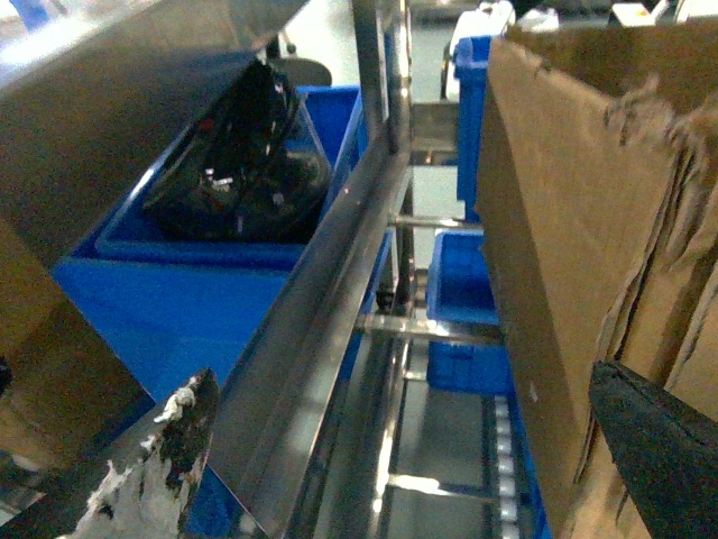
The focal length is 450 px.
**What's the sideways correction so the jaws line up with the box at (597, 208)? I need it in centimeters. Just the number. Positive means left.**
-8.4

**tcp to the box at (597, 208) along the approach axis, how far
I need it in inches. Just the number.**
3.8

